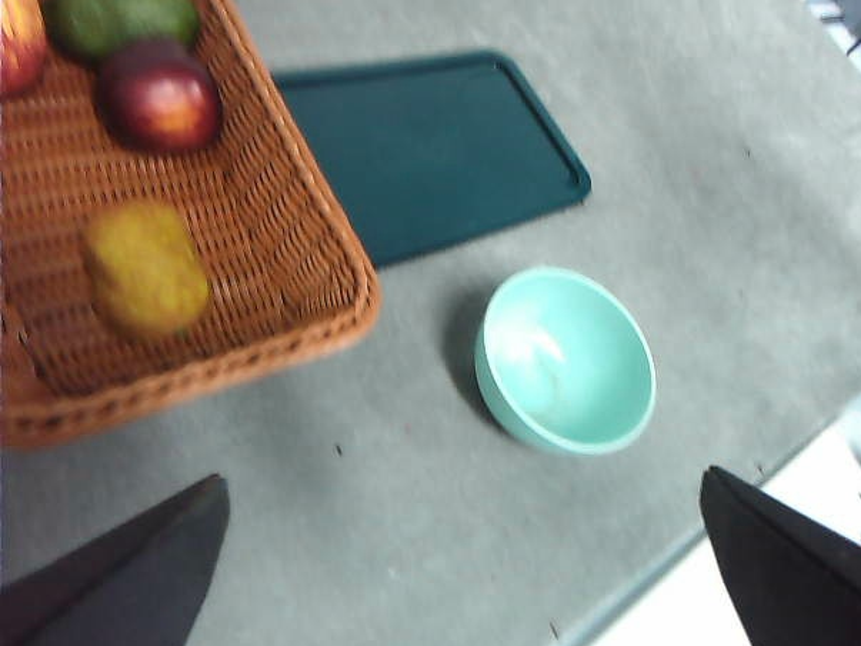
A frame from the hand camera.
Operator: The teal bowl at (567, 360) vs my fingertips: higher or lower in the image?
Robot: higher
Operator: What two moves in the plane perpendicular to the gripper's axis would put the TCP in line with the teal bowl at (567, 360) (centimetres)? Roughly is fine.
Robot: 7 centimetres to the right, 11 centimetres down
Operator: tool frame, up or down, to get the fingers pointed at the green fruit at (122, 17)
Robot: up
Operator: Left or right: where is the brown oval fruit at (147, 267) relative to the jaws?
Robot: left
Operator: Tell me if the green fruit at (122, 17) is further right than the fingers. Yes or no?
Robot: no
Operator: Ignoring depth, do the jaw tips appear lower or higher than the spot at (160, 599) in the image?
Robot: higher
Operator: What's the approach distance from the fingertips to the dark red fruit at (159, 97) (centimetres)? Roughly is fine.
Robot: 27 centimetres
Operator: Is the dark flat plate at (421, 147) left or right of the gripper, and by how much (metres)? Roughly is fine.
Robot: 0.04 metres to the left
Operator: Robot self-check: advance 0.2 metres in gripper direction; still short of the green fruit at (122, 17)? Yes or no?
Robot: yes
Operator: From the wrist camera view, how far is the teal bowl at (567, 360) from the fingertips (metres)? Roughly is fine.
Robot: 0.34 metres
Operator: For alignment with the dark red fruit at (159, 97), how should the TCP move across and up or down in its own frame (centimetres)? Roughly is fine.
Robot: 17 centimetres to the left, 7 centimetres up
